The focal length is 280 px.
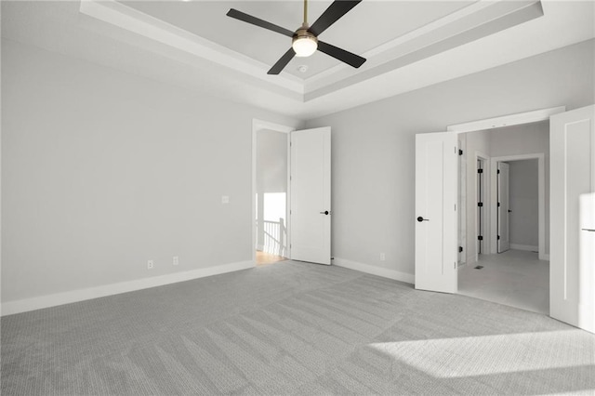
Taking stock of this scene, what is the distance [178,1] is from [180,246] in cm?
304

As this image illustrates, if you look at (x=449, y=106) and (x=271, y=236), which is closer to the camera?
(x=449, y=106)

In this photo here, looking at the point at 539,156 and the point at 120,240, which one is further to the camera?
the point at 539,156

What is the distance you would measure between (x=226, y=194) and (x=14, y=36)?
2.95 m

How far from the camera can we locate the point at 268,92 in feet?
14.1

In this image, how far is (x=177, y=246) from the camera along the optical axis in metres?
4.13

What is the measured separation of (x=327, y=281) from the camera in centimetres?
416

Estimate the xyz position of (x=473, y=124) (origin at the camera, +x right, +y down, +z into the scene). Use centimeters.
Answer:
(225, -94, 361)

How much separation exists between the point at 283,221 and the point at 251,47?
357cm

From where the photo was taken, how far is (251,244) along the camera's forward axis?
16.3 ft

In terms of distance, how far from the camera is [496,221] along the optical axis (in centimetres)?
643

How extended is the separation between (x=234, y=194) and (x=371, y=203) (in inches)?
90.6

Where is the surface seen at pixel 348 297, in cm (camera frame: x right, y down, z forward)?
(62, 122, 346)

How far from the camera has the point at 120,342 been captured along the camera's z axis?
2383mm

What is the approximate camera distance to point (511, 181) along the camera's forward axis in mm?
7293

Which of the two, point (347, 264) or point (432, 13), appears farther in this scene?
point (347, 264)

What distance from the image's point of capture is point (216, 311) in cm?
304

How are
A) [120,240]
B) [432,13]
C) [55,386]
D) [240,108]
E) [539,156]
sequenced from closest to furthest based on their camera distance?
[55,386], [432,13], [120,240], [240,108], [539,156]

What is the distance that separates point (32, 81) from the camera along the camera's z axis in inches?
120

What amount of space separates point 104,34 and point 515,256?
26.0 ft

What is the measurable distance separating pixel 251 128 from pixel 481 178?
16.5 ft

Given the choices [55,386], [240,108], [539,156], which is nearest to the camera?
[55,386]

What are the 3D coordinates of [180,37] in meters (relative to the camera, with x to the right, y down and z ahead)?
(-1.34, -1.84, 3.25)
